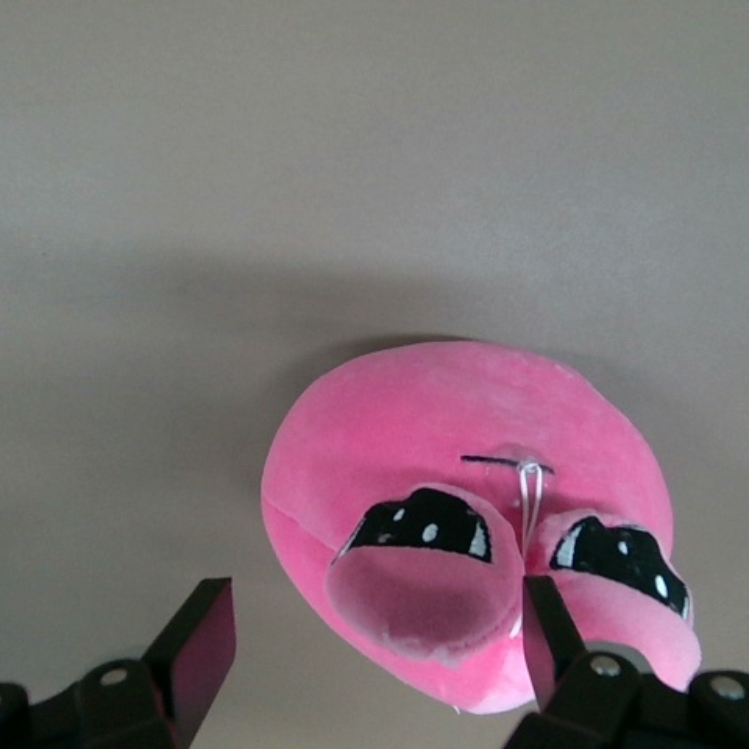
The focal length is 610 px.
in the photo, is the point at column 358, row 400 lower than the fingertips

no

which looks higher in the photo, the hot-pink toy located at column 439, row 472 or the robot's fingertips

the hot-pink toy located at column 439, row 472

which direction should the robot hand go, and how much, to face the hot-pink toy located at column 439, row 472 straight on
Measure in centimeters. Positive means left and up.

(-1.9, 1.9)

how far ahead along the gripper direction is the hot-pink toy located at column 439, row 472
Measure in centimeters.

5.5

